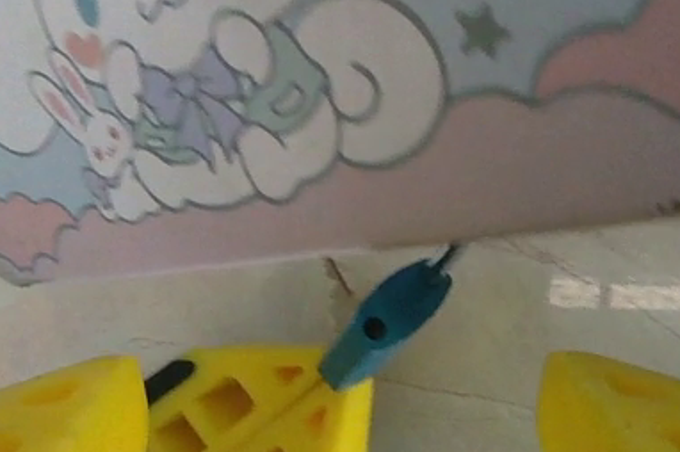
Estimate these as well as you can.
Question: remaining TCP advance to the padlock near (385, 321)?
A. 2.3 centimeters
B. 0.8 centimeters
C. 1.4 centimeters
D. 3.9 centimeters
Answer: D

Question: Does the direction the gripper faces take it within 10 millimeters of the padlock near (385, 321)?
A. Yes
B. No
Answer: B

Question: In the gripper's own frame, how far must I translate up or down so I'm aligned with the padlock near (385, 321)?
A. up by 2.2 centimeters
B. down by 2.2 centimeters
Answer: B

